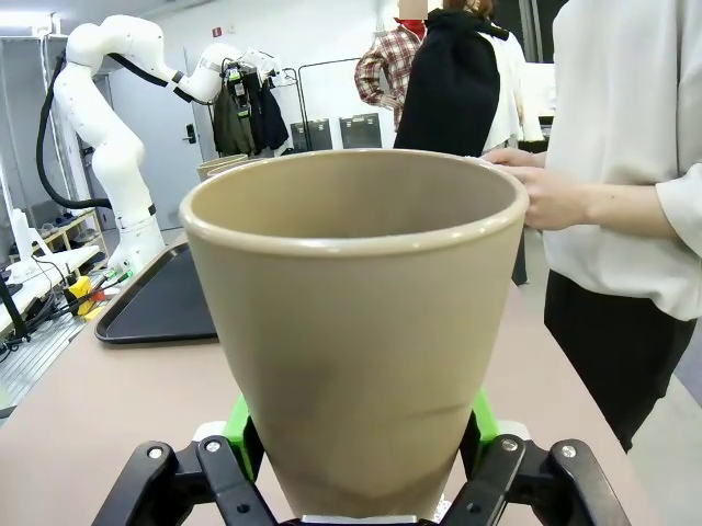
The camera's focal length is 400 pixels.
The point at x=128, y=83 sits 148.3 in from the camera.
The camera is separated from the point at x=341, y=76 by 157.1 in.
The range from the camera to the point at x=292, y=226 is 4.9 in.
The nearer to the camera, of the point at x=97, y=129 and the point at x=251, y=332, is the point at x=251, y=332.
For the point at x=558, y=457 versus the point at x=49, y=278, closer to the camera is the point at x=558, y=457.
